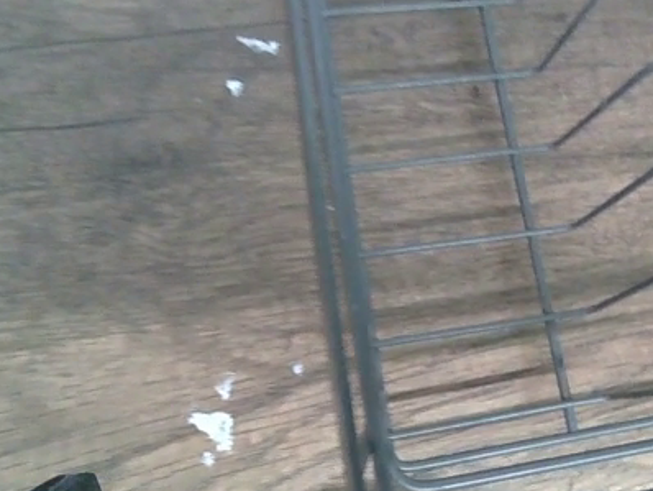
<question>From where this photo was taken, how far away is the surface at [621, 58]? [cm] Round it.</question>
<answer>about 26cm</answer>
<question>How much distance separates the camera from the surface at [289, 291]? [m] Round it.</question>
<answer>about 0.23m</answer>
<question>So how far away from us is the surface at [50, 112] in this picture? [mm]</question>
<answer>about 238mm</answer>
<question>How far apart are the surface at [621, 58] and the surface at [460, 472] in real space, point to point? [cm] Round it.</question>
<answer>about 18cm</answer>
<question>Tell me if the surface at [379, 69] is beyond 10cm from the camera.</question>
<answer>yep</answer>
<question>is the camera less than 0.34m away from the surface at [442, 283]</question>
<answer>yep</answer>
